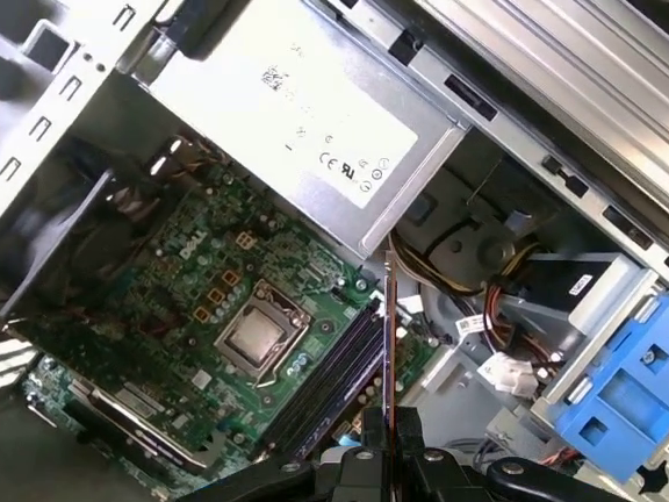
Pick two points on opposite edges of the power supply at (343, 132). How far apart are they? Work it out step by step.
Actual span ≈ 11.5 cm
Edge pixels: (222, 38), (419, 191)
Apparent span = √((419 − 222)² + (191 − 38)²) = 249 px
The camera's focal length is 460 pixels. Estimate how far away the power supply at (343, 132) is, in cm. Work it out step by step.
Depth = focal length × actual span / apparent span = 460 × 11.5 / 249 = 21.2 cm
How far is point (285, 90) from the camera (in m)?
0.21
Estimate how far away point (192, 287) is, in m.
0.36
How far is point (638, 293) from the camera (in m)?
0.21
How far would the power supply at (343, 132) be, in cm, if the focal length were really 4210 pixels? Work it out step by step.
Depth = focal length × actual span / apparent span = 4210 × 11.5 / 249 = 194.4 cm
